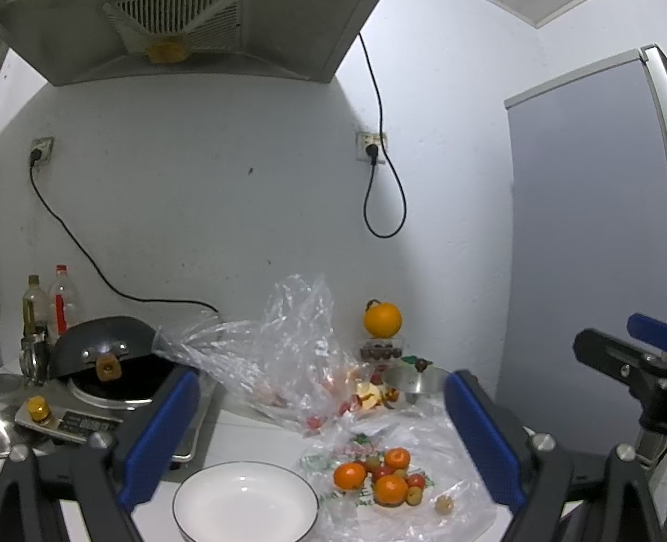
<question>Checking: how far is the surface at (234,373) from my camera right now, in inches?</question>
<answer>23.3 in or so.</answer>
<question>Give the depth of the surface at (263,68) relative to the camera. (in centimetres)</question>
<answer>Maybe 79.0 cm.</answer>
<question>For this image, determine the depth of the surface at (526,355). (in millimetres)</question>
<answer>Roughly 740 mm.</answer>
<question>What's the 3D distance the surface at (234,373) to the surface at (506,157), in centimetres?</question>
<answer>Straight line: 112.2 cm.</answer>
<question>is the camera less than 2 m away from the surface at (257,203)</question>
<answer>yes</answer>
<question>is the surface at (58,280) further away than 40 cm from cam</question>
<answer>yes</answer>
